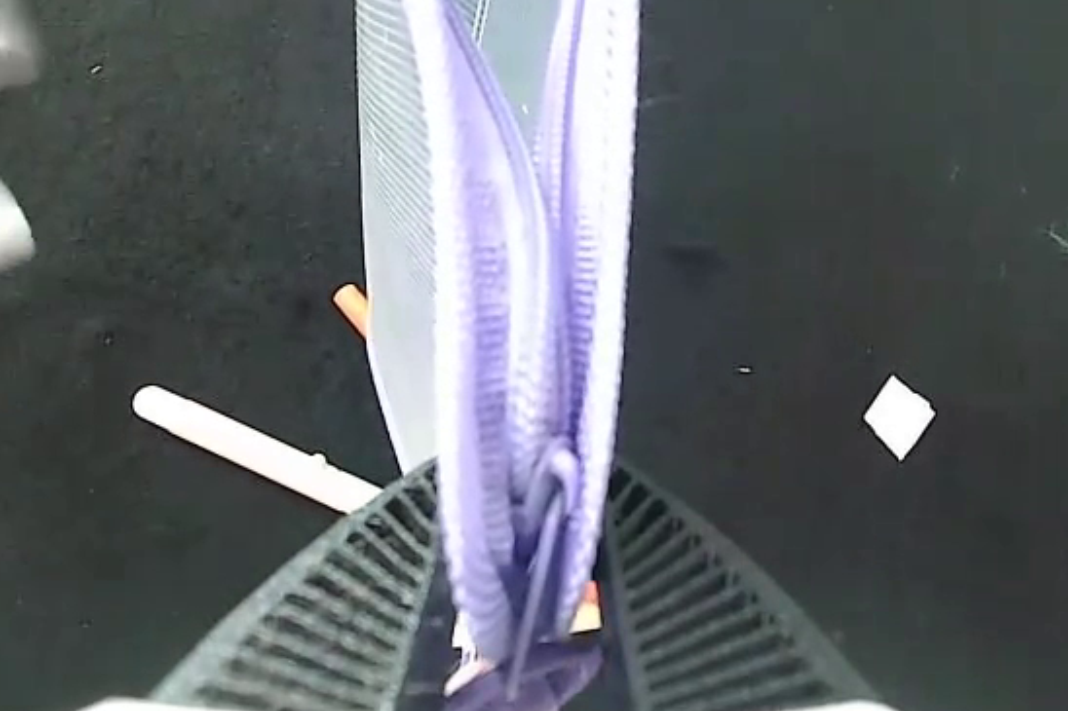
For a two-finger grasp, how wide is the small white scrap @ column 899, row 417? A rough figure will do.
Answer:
2 centimetres.
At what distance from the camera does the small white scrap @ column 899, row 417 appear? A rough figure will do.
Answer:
32 centimetres.
